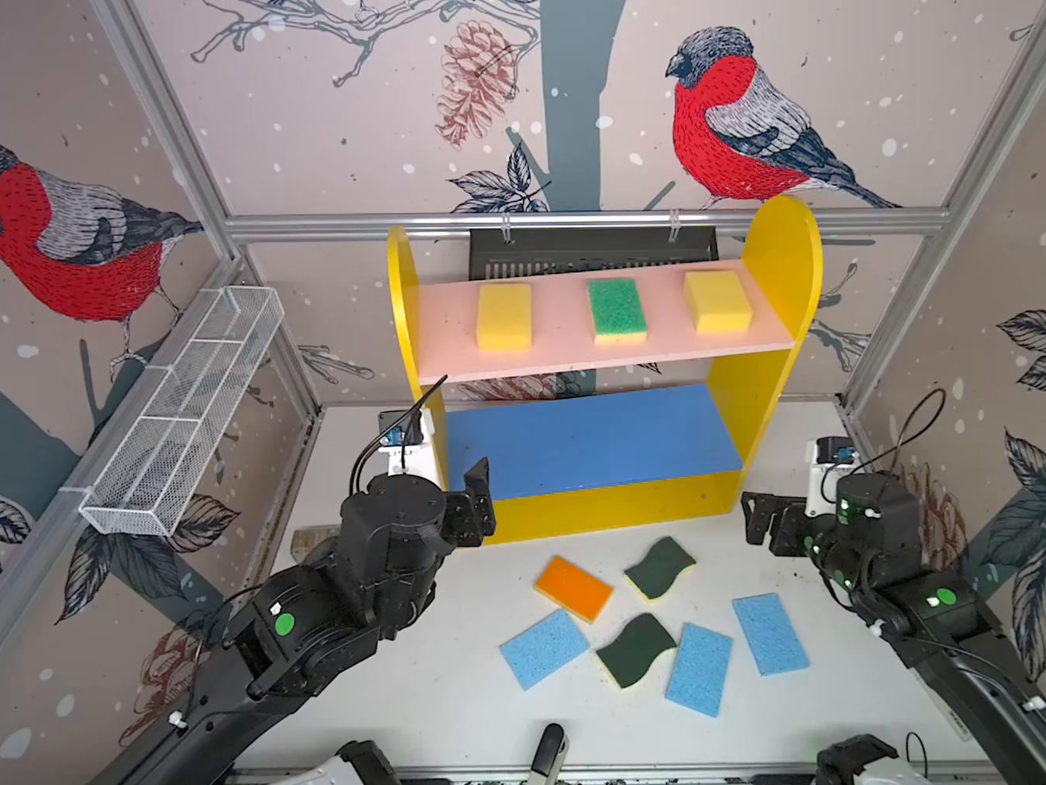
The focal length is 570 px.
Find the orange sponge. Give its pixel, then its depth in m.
(572, 591), 0.948 m
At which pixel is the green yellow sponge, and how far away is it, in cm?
(616, 306), 75.6 cm
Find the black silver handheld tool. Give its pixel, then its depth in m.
(553, 747), 0.747 m
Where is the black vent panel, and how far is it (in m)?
(491, 253), 0.948 m
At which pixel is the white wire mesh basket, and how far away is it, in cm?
(157, 456), 74.1 cm
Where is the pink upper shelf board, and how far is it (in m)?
(562, 342), 0.739 m
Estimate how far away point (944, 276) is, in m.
0.996
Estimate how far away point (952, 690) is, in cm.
47.3
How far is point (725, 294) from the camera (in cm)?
76.0
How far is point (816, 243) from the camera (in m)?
0.682
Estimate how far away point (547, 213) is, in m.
0.968
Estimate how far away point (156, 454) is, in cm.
74.3
